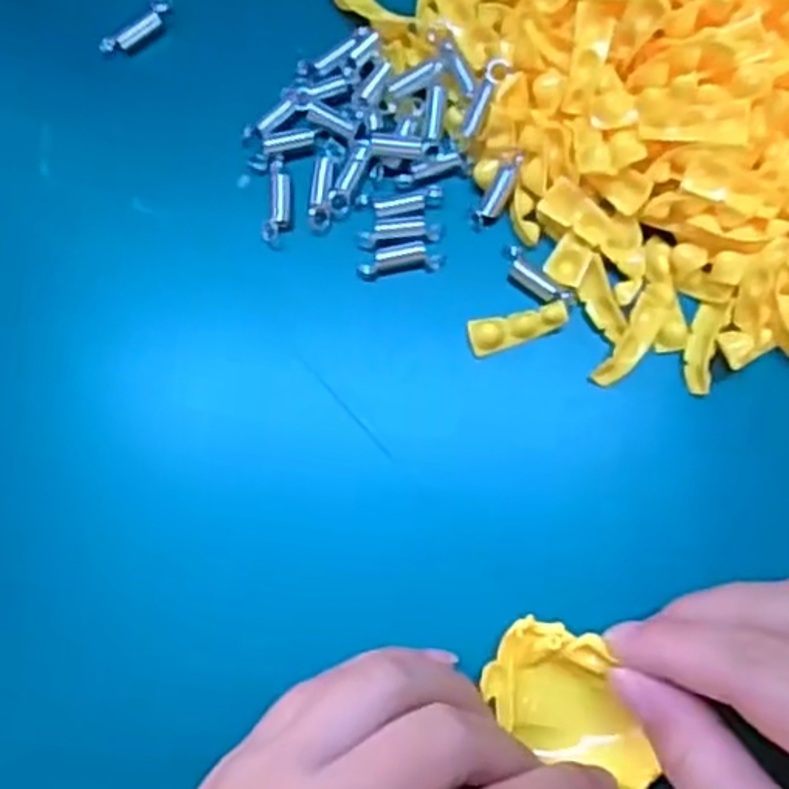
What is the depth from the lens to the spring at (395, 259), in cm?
28.9
